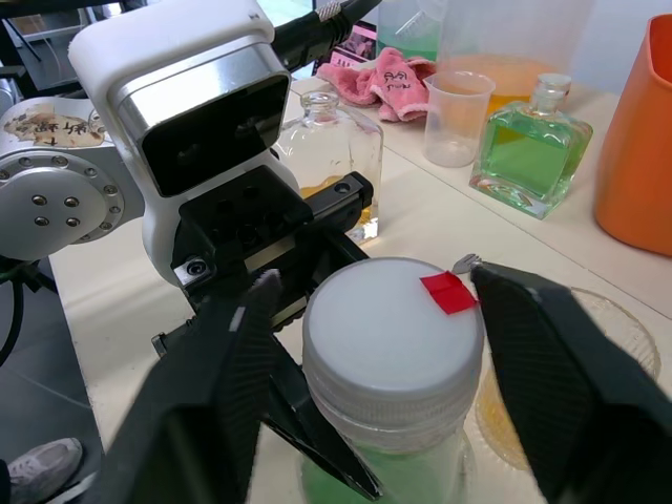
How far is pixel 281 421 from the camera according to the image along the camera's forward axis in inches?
4.36

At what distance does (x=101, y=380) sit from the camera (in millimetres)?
284

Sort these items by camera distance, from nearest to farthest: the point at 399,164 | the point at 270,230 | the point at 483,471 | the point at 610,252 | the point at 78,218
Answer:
the point at 270,230
the point at 78,218
the point at 483,471
the point at 610,252
the point at 399,164

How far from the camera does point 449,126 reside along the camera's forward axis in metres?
0.467

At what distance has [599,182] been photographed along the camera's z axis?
41.5 cm

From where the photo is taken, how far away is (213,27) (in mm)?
96

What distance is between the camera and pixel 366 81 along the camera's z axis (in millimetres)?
630

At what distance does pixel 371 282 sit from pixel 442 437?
1.61 inches

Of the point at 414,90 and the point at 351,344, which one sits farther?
the point at 414,90

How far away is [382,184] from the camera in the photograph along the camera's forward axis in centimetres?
47.0

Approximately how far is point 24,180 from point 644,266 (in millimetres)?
455

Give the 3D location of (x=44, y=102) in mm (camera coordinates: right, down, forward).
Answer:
(-129, -65, 180)

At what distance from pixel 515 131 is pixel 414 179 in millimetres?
119

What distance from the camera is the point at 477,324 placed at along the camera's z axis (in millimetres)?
95

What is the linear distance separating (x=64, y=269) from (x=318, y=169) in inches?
9.70

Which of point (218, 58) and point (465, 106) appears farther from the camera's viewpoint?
point (465, 106)

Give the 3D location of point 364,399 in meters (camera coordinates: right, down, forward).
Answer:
(0.006, 0.032, 0.087)

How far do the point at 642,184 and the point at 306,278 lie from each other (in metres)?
0.333

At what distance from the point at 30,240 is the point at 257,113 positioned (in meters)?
0.141

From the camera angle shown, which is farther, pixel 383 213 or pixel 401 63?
pixel 401 63

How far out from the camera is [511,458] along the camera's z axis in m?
0.244

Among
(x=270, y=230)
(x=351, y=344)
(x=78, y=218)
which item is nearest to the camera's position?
(x=351, y=344)

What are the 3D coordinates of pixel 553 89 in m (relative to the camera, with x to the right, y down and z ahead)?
(0.200, -0.147, 0.374)
